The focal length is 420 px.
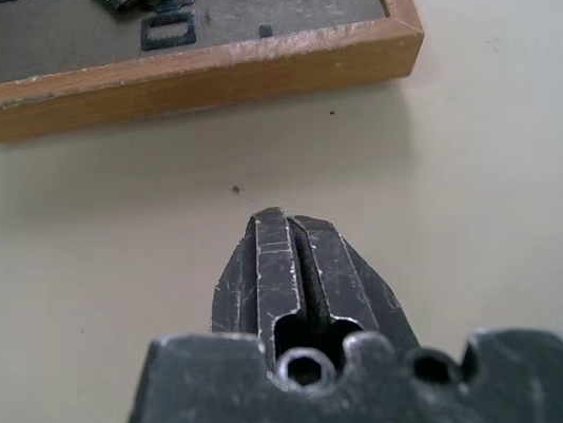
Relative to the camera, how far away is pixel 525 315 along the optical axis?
0.407 feet

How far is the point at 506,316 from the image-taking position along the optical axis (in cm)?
12.4

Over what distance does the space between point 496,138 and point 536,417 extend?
12.1cm

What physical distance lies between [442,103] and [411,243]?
0.055 meters

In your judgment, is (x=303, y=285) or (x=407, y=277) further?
(x=407, y=277)

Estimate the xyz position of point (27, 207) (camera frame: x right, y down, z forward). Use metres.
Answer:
(-0.093, -0.002, 0.146)

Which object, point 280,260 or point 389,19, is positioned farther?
point 389,19

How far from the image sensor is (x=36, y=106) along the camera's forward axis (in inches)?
5.27

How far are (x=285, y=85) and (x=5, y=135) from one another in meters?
0.102

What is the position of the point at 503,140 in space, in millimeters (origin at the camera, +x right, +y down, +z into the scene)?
(75, -24, 145)

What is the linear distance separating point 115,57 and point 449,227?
4.85 inches

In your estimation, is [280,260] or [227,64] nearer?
[280,260]

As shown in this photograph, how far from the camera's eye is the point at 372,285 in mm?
72

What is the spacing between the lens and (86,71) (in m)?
0.134

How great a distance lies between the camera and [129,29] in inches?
5.57

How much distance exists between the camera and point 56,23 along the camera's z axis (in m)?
0.144

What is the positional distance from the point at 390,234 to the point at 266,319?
0.265 ft

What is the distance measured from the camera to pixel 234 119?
156mm

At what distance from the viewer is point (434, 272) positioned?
0.425ft

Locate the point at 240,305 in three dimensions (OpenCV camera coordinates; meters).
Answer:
(-0.007, 0.015, 0.068)

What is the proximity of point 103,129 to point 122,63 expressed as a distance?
0.108 ft
